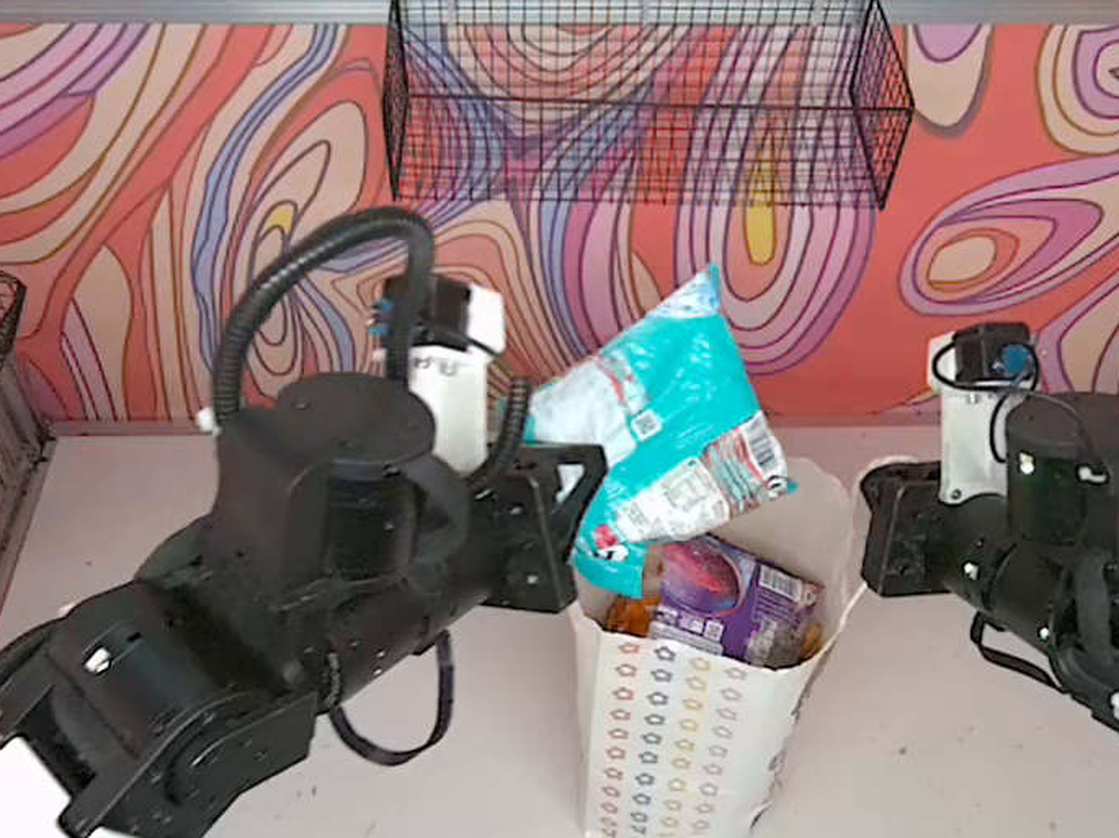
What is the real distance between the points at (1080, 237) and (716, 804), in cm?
66.1
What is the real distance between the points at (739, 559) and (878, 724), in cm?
25.4
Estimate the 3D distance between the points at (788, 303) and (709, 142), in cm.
20.0
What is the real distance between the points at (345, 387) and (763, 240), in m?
0.790
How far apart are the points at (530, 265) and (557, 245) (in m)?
0.035
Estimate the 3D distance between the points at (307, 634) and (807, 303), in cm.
86.7
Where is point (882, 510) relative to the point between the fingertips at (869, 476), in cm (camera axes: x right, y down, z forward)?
-1.9, 2.4, -9.9
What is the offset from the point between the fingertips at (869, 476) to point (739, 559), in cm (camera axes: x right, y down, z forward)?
-6.1, 5.3, 11.9
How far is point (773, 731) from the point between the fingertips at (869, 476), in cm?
18.3
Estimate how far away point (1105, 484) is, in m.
0.504
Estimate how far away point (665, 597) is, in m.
0.820
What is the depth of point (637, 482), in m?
0.601
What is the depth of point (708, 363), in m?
0.611
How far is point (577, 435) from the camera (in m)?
0.582
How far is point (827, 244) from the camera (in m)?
1.136
